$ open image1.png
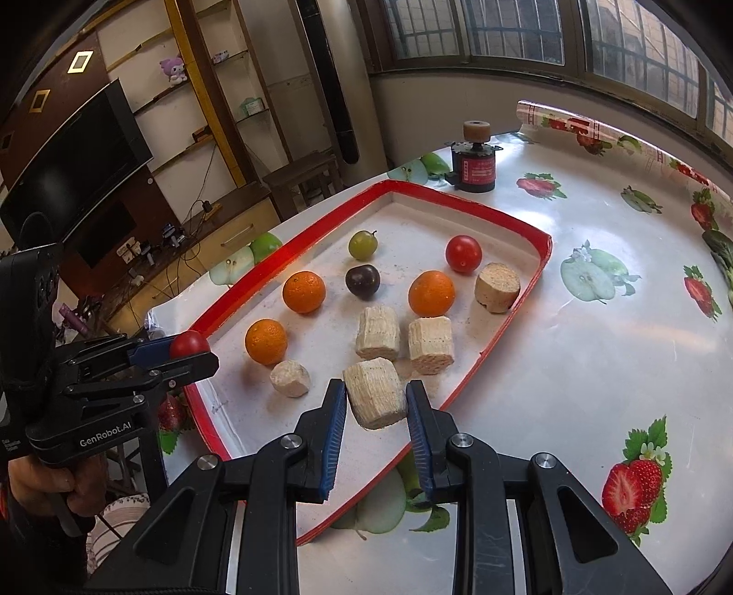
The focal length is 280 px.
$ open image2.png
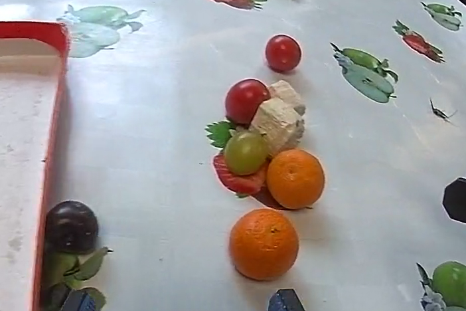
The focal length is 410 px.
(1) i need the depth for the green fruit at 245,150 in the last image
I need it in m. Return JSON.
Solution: {"value_m": 0.244}
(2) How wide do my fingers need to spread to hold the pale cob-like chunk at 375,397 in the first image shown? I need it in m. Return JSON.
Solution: {"value_m": 0.024}
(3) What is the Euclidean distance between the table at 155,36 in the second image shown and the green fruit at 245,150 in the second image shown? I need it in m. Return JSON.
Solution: {"value_m": 0.161}
